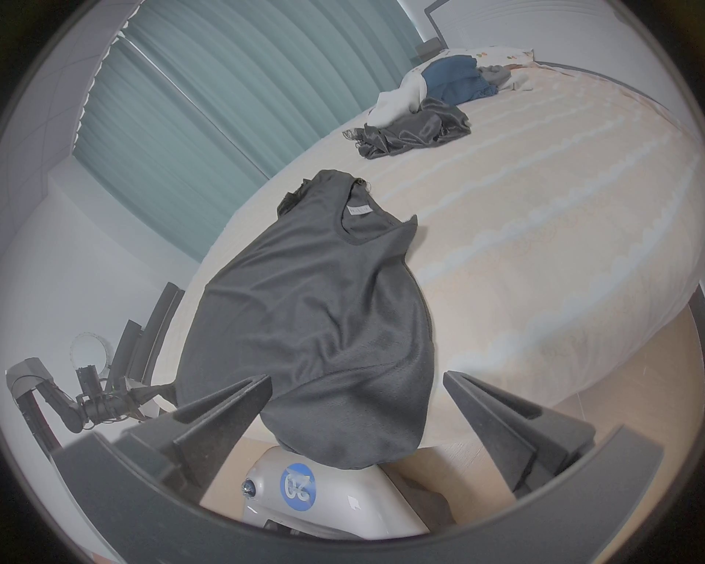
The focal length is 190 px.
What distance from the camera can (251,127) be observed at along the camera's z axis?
1.18 meters

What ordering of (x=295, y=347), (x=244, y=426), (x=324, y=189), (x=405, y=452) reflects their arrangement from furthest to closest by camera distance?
(x=324, y=189) > (x=295, y=347) > (x=405, y=452) > (x=244, y=426)

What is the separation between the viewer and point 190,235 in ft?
6.25

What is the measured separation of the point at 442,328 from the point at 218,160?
6.922 feet

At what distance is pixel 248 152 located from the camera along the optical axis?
1344mm

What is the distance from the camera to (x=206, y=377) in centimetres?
25.9

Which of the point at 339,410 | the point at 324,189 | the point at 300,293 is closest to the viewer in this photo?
the point at 339,410

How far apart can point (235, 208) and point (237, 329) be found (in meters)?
2.01

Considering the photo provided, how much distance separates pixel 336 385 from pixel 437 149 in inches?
13.47

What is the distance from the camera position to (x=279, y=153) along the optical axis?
1395mm

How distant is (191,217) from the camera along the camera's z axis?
5.634 ft

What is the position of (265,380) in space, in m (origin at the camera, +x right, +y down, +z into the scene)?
(-0.045, 0.051, 0.086)

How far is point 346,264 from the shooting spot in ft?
0.68

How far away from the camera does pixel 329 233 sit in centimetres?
26.5

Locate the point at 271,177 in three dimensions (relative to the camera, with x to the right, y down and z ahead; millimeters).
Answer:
(-751, -968, 1543)

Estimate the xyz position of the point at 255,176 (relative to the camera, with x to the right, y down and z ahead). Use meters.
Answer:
(-0.905, -0.991, 1.517)

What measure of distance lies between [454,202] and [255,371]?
29.2 centimetres

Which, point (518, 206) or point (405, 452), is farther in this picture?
point (518, 206)

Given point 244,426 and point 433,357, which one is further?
point 433,357

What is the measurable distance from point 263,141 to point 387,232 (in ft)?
5.80

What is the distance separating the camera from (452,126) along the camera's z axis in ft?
0.77

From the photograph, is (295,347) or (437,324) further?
(295,347)

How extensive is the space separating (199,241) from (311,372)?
2.74 m
